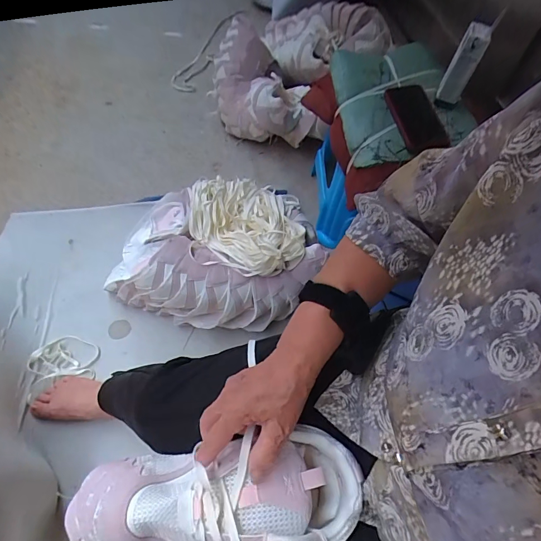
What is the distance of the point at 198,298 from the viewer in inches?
29.71

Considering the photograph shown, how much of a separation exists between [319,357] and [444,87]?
65.8 cm

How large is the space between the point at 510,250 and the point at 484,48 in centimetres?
61.8

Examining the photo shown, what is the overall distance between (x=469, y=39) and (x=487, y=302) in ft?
2.081

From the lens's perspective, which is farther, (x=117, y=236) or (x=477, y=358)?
(x=117, y=236)

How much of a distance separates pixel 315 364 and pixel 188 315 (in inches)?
18.92

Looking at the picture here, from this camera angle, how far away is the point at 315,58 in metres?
1.173

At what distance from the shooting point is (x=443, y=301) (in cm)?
27.5

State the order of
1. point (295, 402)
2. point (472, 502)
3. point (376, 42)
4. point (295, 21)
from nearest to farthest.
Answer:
point (472, 502) → point (295, 402) → point (376, 42) → point (295, 21)

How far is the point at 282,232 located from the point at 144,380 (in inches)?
15.80

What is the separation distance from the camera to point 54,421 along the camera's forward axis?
29.67 inches

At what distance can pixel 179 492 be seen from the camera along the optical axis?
1.146ft

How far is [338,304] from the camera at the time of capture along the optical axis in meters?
0.359

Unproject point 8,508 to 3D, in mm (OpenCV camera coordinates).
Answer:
(-406, 368, 576)

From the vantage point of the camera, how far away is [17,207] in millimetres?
1027

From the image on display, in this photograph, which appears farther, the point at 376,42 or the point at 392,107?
the point at 376,42

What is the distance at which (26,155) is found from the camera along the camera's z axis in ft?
3.806

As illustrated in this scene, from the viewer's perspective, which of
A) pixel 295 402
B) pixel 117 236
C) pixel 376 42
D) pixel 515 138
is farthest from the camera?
pixel 376 42

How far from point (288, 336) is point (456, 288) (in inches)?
6.23

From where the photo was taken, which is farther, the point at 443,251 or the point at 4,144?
the point at 4,144

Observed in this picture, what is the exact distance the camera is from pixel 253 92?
42.19 inches

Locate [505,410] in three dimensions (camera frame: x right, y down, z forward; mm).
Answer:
(136, 81, 215)

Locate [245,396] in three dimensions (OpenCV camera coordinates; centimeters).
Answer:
(-2.3, 11.4, 33.8)
